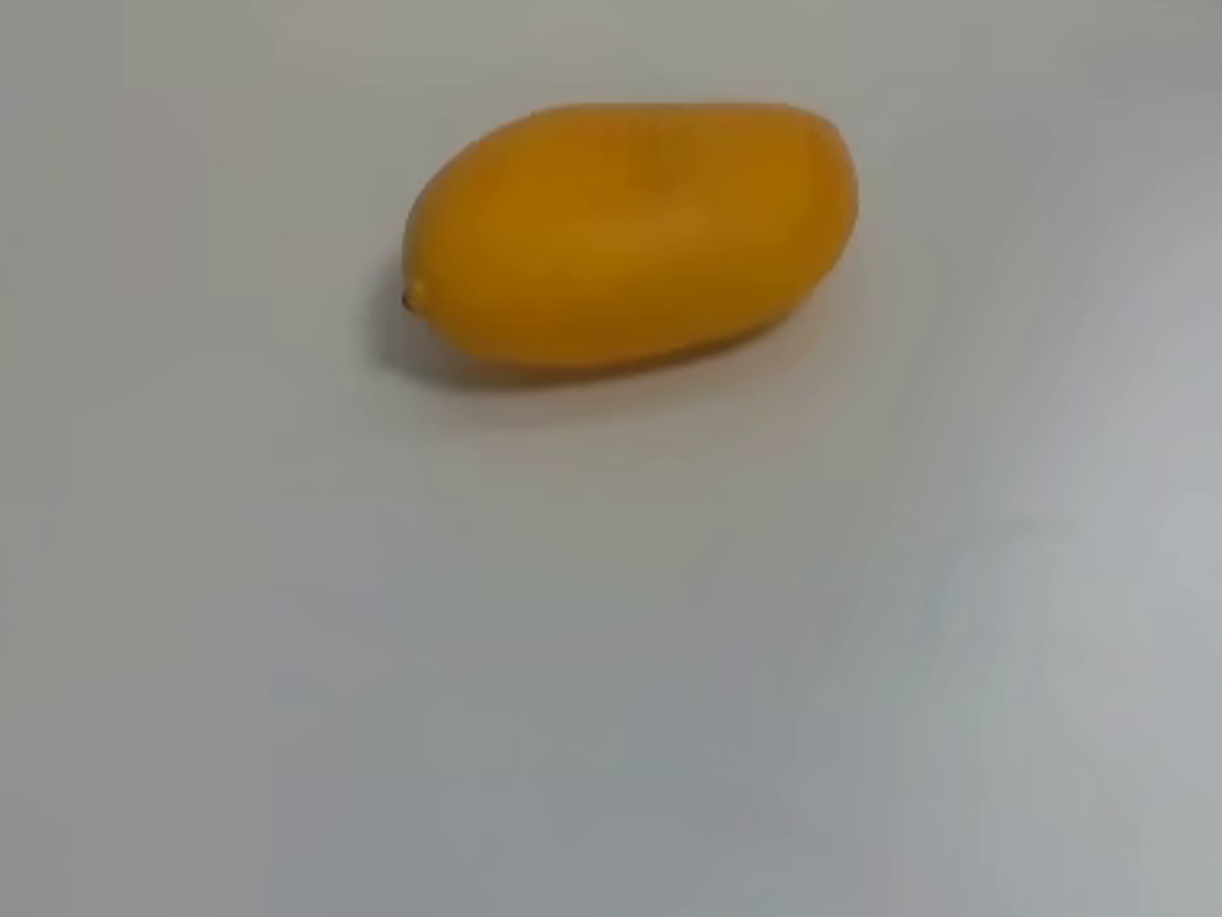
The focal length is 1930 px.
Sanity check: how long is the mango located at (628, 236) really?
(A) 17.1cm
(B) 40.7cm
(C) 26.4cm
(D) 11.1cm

(D) 11.1cm

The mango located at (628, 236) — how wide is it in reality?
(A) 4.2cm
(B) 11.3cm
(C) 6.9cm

(C) 6.9cm

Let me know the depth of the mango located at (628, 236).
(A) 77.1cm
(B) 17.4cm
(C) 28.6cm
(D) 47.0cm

(D) 47.0cm

